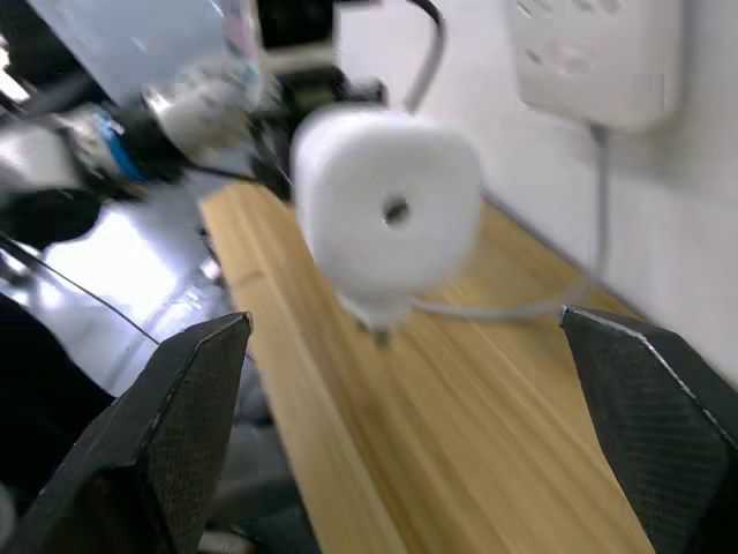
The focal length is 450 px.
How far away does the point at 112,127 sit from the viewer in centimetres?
31.0

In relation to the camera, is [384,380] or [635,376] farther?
[384,380]

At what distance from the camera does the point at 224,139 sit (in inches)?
12.75

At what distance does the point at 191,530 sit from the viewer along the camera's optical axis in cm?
6.9

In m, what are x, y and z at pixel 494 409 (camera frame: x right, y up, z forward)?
(0.106, -0.117, 0.386)

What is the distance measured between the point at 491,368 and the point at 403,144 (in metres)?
0.33

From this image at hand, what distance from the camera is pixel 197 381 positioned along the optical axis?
0.239 ft

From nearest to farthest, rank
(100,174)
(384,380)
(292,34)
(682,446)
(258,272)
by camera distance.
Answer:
(682,446), (292,34), (100,174), (384,380), (258,272)

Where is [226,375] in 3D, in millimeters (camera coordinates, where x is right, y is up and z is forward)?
(-28, -19, 86)

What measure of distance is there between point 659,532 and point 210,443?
0.07 m

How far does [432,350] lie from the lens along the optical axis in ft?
1.45

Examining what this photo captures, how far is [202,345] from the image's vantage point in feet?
0.25

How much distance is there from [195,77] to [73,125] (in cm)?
9.8

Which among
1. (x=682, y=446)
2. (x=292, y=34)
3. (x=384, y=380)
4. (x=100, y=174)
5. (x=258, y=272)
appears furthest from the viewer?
(x=258, y=272)

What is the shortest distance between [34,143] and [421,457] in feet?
1.24

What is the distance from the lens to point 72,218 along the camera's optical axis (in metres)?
0.32

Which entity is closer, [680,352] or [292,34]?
[680,352]

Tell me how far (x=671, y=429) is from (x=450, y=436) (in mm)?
339

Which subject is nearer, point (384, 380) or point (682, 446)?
point (682, 446)

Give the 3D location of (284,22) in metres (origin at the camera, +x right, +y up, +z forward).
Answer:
(-0.043, 0.123, 0.219)

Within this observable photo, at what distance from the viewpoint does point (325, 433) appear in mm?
422

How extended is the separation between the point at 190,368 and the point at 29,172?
31.5 cm

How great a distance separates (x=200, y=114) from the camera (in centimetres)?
30.8
